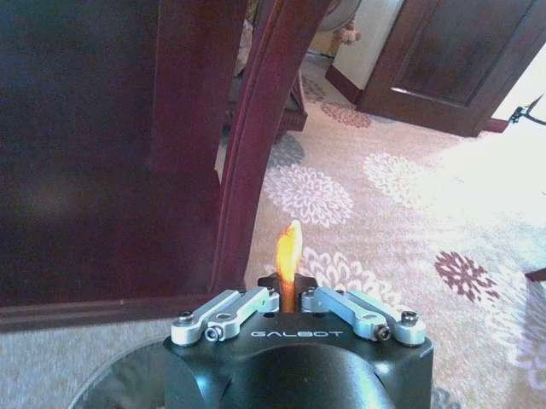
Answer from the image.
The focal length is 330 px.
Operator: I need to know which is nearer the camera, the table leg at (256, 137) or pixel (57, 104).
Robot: The table leg at (256, 137).
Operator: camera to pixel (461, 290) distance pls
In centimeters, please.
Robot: 97.4 centimeters.
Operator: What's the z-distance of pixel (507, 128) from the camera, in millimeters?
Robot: 2435 millimeters.
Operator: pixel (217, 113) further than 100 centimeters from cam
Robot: No.
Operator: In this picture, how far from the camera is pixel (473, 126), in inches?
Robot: 79.2 inches.
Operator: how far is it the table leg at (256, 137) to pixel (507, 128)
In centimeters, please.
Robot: 264.4 centimeters.
